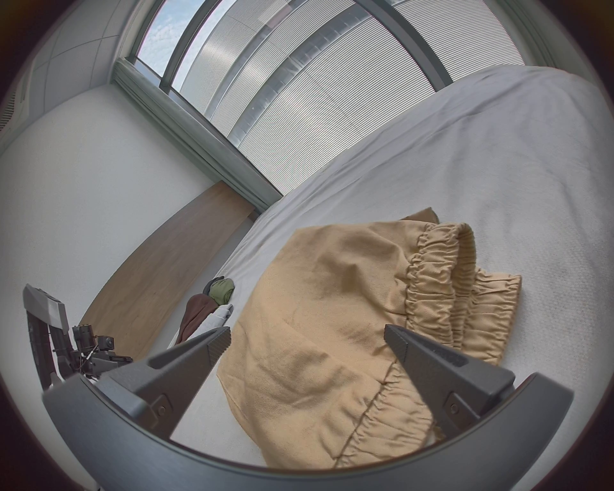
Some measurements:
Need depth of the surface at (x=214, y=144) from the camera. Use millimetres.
around 1032 millimetres
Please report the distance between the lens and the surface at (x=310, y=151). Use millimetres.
around 1061 millimetres
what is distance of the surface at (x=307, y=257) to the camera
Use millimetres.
around 198 millimetres
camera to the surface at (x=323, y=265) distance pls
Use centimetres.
around 16.5 centimetres
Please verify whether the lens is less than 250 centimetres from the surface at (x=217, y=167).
yes
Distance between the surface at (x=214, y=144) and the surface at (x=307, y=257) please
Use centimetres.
around 133.8 centimetres
